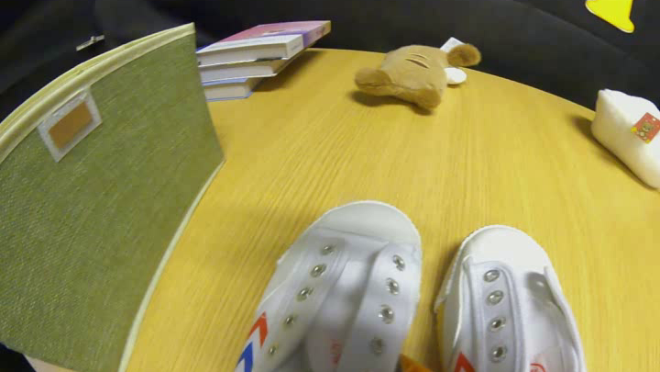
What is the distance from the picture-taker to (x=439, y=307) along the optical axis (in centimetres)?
16.5

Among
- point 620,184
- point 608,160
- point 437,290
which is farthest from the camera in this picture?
point 608,160

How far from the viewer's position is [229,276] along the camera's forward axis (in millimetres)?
207

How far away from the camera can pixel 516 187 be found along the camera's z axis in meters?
0.263

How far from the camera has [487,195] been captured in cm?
25.6

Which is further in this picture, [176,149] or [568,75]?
[568,75]

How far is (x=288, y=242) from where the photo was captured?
0.228 meters

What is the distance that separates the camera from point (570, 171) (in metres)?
0.287

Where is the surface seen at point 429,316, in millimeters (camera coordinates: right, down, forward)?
(64, 97, 171)

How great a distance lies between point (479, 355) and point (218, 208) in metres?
0.242

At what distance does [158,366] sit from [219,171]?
221 mm

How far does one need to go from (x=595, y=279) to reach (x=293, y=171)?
0.307m

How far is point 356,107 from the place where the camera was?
38.9 centimetres

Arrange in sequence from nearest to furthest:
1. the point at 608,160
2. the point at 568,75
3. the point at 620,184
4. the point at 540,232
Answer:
1. the point at 540,232
2. the point at 620,184
3. the point at 608,160
4. the point at 568,75

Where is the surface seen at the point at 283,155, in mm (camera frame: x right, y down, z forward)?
(-49, -37, 315)

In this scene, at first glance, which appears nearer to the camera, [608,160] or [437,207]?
[437,207]

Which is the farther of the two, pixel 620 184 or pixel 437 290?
pixel 620 184

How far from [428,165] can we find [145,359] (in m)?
0.320

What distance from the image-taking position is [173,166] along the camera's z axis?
227 millimetres

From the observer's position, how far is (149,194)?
201mm

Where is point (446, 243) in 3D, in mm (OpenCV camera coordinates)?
(90, 50, 216)

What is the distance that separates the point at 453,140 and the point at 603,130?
28.6 centimetres

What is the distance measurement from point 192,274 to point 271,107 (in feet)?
0.922
